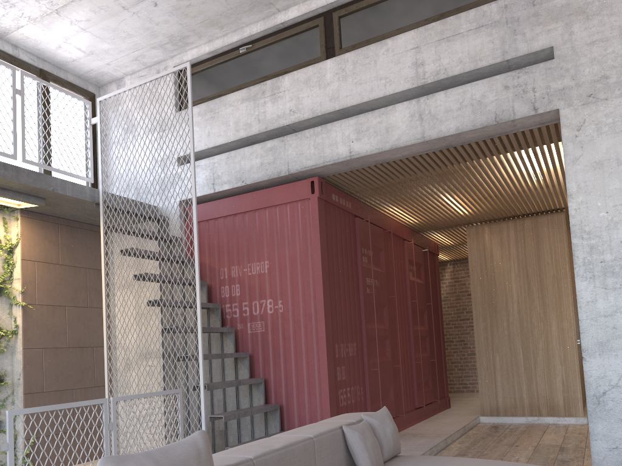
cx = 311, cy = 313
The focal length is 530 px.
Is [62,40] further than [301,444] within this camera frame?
Yes

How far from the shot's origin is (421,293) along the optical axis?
887 cm

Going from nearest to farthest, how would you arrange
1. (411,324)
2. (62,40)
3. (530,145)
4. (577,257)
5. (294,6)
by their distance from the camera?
1. (577,257)
2. (530,145)
3. (294,6)
4. (62,40)
5. (411,324)

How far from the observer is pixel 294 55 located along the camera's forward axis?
6.01m

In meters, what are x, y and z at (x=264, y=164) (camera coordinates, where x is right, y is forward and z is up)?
(-0.53, 6.03, 1.69)

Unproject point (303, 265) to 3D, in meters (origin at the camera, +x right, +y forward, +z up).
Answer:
(-0.08, 5.87, 0.53)

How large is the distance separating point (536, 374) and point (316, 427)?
580 cm

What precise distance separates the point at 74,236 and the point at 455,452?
536cm

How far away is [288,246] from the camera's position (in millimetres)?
5987

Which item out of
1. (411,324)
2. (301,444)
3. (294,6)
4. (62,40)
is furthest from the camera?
(411,324)

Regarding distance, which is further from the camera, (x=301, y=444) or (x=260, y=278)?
(x=260, y=278)

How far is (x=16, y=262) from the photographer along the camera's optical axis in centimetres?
602

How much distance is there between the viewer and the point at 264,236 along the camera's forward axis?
614 cm

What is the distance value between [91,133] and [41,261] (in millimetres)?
1585

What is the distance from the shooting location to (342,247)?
633 centimetres

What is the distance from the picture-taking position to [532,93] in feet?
15.4

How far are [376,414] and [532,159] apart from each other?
373cm

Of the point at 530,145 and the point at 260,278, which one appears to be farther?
the point at 260,278

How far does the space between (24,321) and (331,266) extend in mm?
3498

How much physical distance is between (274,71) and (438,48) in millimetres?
1945

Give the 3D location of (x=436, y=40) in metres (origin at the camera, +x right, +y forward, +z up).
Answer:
(1.20, 5.11, 2.62)

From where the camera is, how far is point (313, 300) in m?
5.81

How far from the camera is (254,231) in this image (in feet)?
20.4
